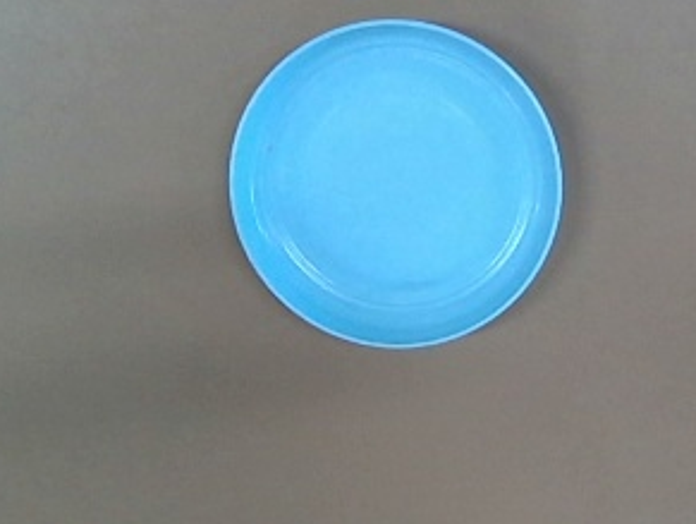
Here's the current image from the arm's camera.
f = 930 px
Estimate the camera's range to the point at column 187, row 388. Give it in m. About 0.623 m.
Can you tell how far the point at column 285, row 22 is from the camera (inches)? Looks like 21.9 in.
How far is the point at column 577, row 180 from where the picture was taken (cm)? The camera is 55.4 cm from the point at column 577, row 180.
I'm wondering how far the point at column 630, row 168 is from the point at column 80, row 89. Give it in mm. Around 339 mm, point to point.
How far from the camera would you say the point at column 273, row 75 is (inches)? Close to 21.3 in.
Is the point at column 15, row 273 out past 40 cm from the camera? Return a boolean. True
